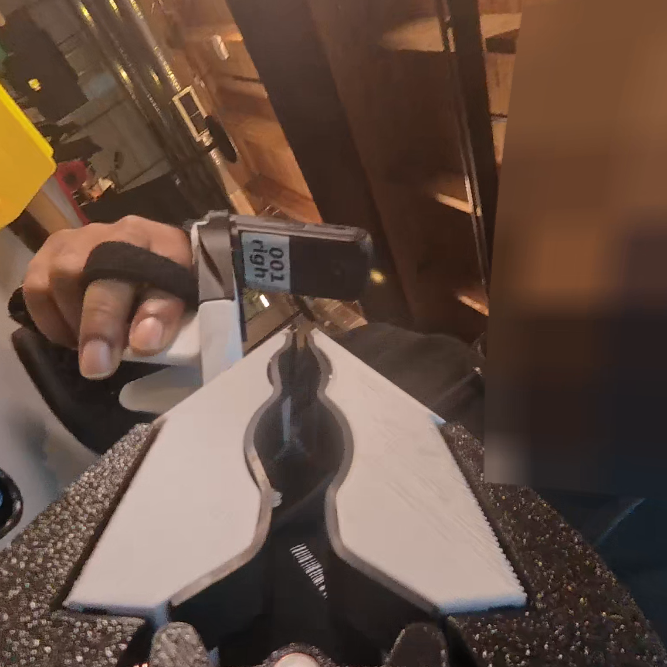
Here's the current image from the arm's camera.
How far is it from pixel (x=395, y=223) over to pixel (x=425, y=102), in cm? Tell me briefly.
The vector from pixel (x=395, y=223) to pixel (x=425, y=102) has a length of 105.5 cm.
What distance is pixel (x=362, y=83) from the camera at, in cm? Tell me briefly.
The distance between the lens and pixel (x=362, y=83) is 396.1 cm.
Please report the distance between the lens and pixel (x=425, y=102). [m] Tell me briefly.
Pixel (x=425, y=102) has a depth from the camera of 3.894 m.
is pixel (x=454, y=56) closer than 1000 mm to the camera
no
